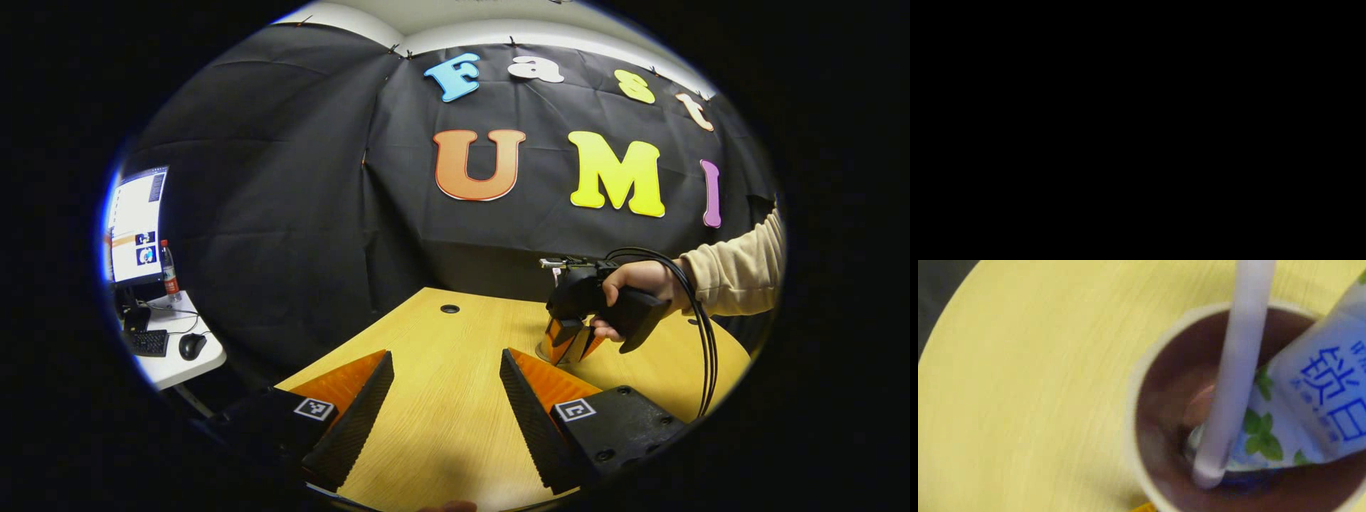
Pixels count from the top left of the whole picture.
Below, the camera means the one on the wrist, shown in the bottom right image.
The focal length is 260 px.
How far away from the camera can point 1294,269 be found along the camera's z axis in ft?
0.606

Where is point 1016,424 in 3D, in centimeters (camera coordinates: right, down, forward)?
(-11.5, 3.7, 21.0)

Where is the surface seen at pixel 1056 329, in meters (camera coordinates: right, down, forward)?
(-0.081, -0.057, 0.223)

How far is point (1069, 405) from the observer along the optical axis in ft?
0.659

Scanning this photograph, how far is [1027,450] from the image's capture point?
20.1 cm

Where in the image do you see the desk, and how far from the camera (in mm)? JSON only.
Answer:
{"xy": [1017, 401], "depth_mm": 215}

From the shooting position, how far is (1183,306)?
0.201 metres

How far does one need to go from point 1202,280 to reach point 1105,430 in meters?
0.161

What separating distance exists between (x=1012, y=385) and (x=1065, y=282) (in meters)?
0.124

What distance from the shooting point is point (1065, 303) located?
0.229 m

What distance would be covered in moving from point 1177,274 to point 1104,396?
0.442 ft

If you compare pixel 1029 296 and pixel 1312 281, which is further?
pixel 1029 296

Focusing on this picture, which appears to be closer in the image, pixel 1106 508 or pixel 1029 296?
pixel 1106 508

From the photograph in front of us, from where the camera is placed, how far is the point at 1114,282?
0.223m

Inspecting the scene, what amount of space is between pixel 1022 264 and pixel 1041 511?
11.97 inches

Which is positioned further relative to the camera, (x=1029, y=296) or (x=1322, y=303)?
(x=1029, y=296)

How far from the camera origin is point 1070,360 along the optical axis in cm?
21.1

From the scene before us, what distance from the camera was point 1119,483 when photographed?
0.178 metres
